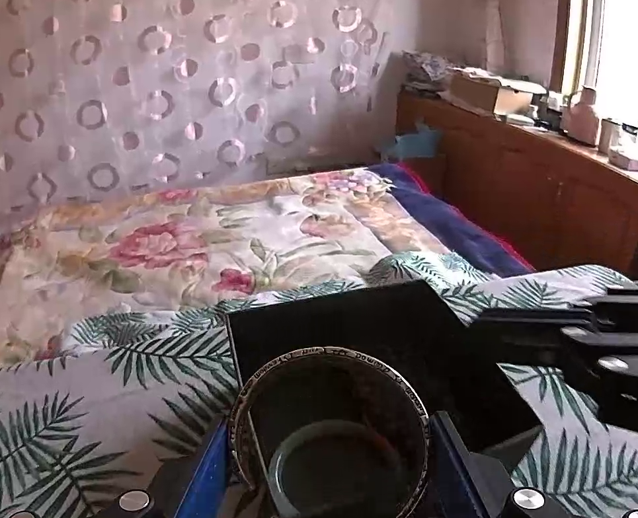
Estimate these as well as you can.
### Where along the depth axis is the spot at pixel [218, 50], counting from the camera?
67.3 in.

### In the actual world, the spot at pixel [218, 50] is how far from the spot at pixel [257, 103]?
13.4 in.

### depth from camera for the spot at pixel [320, 217]
45.6 in.

### Farther one, the spot at pixel [65, 232] or the spot at pixel [257, 103]?
The spot at pixel [257, 103].

### Could you estimate how far the spot at pixel [194, 152] is from the camera?
75.1 in.

